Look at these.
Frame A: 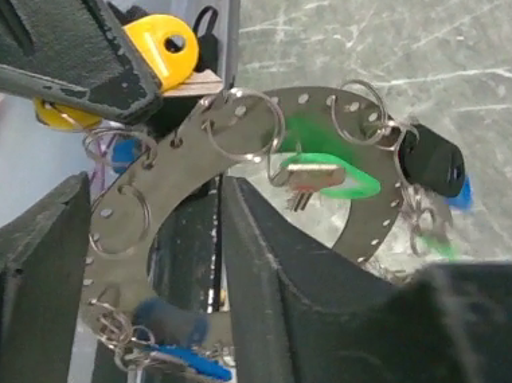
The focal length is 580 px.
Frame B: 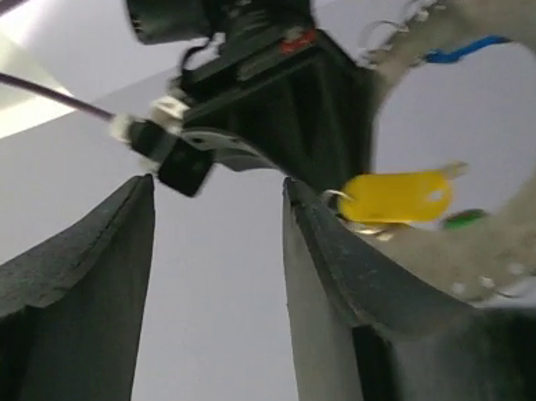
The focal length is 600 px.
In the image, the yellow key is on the right.
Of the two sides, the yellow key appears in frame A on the left.
